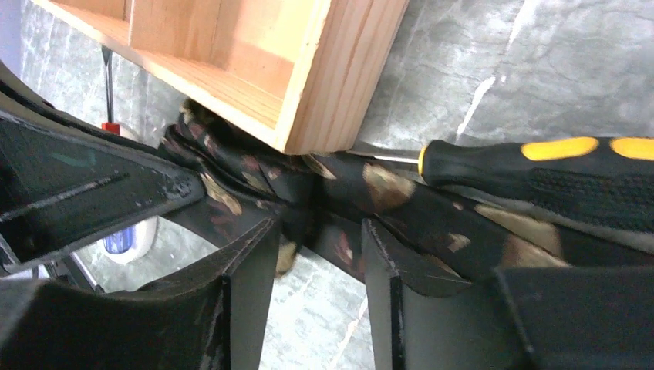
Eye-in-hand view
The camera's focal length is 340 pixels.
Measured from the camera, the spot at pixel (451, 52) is 12.8 centimetres away.
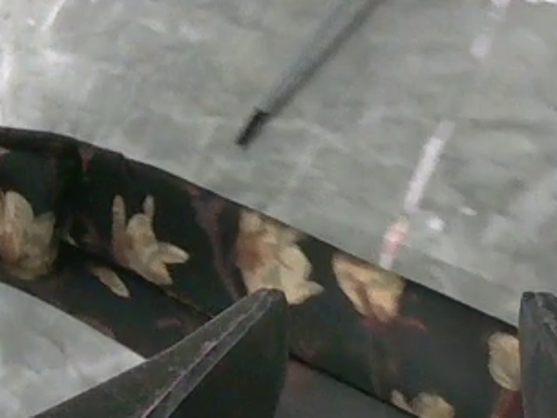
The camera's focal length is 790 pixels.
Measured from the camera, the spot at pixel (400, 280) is 19.2 centimetres away.
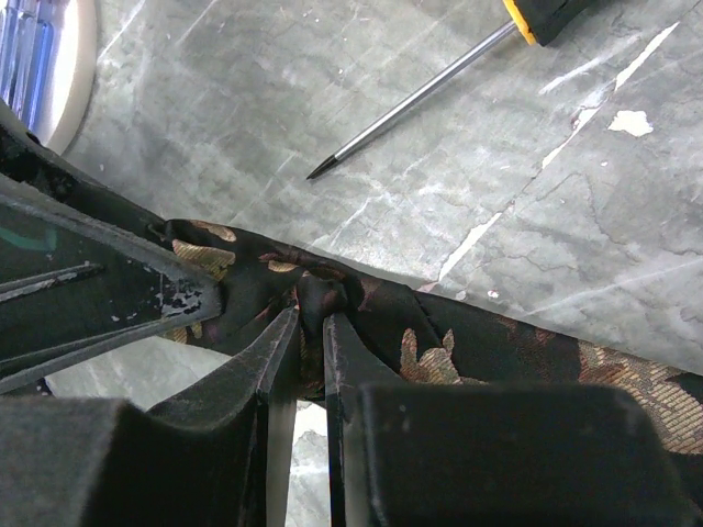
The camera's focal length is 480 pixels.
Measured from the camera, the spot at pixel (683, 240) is 11.4 centimetres away.
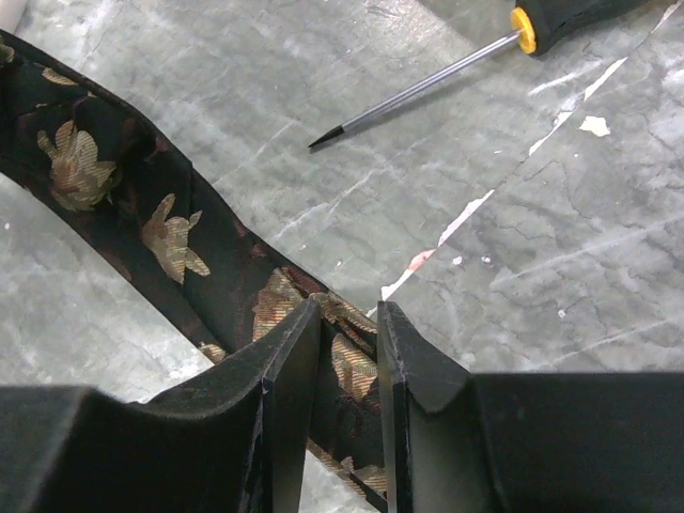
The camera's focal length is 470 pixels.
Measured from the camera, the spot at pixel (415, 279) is 15.2 centimetres away.
